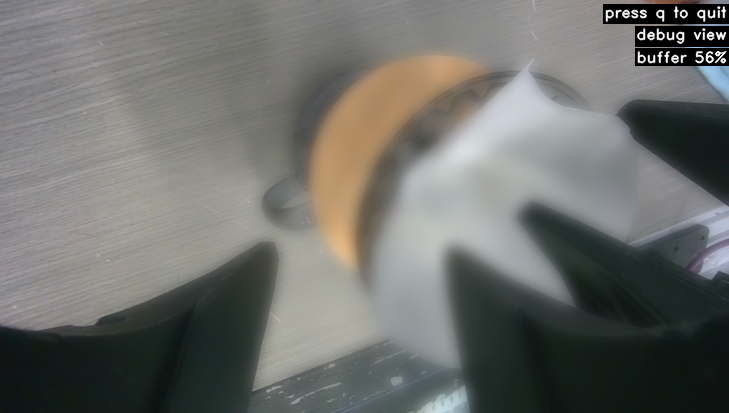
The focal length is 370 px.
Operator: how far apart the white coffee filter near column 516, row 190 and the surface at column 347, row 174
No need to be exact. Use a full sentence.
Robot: The surface at column 347, row 174 lies at a distance from the white coffee filter near column 516, row 190 of about 7 centimetres.
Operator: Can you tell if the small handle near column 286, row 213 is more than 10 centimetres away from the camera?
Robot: Yes
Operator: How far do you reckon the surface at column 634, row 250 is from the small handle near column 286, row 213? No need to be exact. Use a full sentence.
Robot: The distance from the surface at column 634, row 250 to the small handle near column 286, row 213 is 16 centimetres.
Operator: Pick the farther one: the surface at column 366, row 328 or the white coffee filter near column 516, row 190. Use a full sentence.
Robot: From the camera's viewpoint, the farther of the surface at column 366, row 328 and the white coffee filter near column 516, row 190 is the surface at column 366, row 328.
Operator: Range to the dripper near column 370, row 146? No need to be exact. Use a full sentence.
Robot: The distance from the camera to the dripper near column 370, row 146 is 17 centimetres.
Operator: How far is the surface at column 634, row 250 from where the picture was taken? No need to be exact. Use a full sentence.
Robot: From the lens, the surface at column 634, row 250 is about 11 centimetres away.
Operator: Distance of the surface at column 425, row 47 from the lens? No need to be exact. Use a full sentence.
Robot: The camera depth at the surface at column 425, row 47 is 27 centimetres.
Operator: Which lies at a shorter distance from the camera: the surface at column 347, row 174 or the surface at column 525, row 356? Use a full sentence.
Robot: For the surface at column 347, row 174 versus the surface at column 525, row 356, closer to the camera is the surface at column 525, row 356.
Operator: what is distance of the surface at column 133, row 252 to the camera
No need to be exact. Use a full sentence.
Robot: From where the picture was taken, the surface at column 133, row 252 is about 26 centimetres away.
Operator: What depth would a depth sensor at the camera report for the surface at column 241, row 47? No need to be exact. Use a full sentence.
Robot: The surface at column 241, row 47 has a depth from the camera of 24 centimetres.
